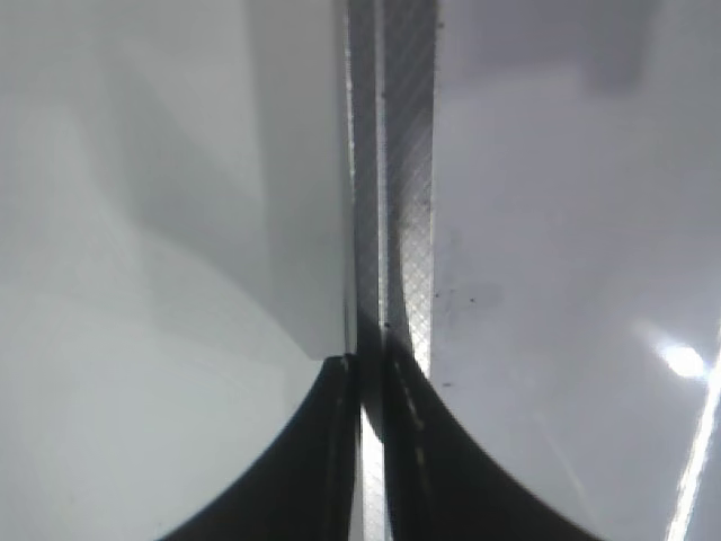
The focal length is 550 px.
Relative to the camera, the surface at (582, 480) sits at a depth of 15.1 cm.
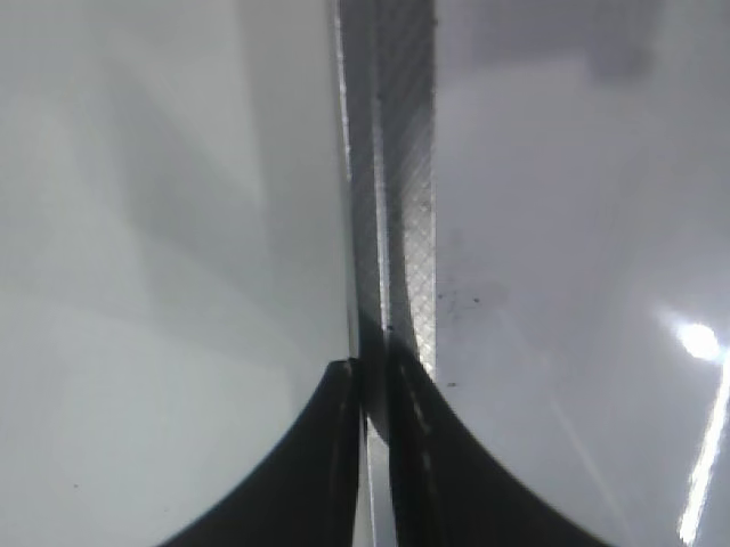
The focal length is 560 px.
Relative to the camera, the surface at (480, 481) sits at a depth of 7.5 cm.
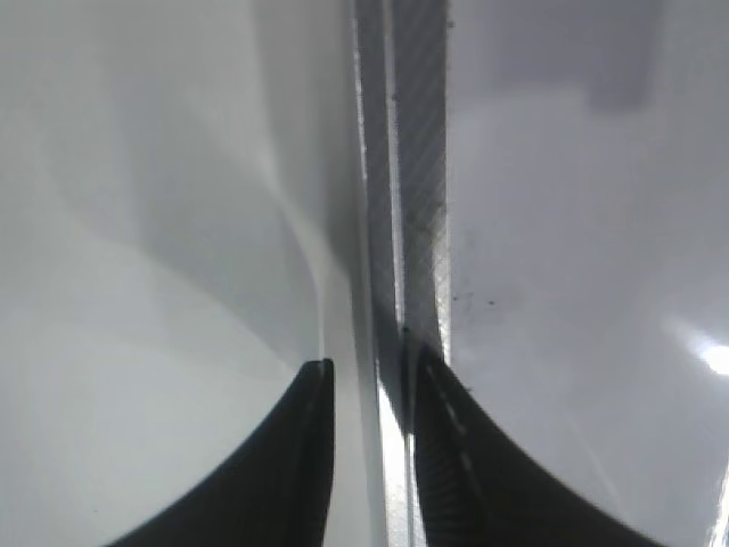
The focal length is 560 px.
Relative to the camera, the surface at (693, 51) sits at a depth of 11.6 cm.
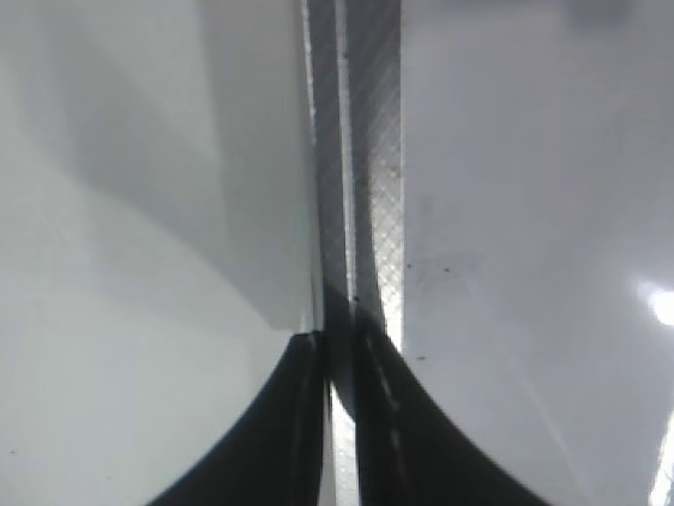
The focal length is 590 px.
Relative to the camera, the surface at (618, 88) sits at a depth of 12.8 cm.
